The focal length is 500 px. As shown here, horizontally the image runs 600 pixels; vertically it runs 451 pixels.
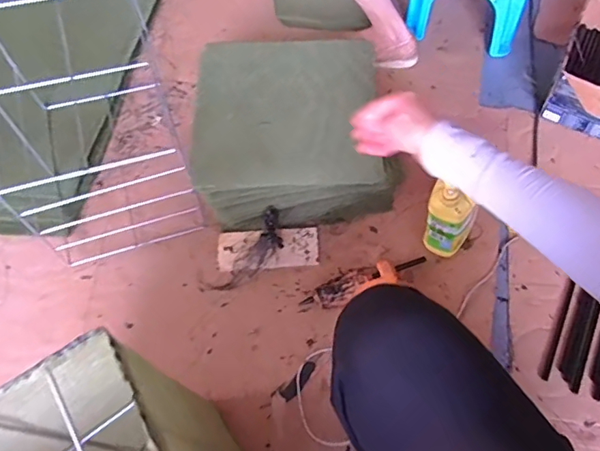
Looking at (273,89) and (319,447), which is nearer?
(319,447)

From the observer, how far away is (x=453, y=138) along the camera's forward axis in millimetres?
499

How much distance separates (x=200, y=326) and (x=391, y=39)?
0.776 metres

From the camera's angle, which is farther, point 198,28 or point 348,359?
point 198,28

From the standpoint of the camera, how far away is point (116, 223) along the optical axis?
106.4 centimetres

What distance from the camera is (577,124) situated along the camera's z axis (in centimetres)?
104.2

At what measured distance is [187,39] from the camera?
1.359 m

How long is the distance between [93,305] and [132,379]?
21.12 inches

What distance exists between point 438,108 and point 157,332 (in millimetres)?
775

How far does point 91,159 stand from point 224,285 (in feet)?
1.484

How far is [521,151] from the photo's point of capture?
106.0 cm

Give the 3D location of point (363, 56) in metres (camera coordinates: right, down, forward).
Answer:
(0.127, -0.331, 0.965)

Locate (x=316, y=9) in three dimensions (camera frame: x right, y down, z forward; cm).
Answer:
(4.7, -54.8, 126.0)

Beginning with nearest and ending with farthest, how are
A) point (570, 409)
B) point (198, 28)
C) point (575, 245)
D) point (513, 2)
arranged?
point (575, 245) < point (570, 409) < point (513, 2) < point (198, 28)

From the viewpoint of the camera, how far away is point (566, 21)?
129.2cm

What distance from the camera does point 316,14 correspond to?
1.273 m

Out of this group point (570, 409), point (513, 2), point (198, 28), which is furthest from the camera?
point (198, 28)

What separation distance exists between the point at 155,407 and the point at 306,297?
0.456 m

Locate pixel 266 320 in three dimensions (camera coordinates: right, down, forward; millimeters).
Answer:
(-58, 177, 947)

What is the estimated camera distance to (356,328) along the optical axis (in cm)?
47.8

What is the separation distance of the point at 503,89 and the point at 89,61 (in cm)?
96.3

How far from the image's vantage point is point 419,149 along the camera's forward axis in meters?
0.527

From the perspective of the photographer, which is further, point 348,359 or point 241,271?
point 241,271
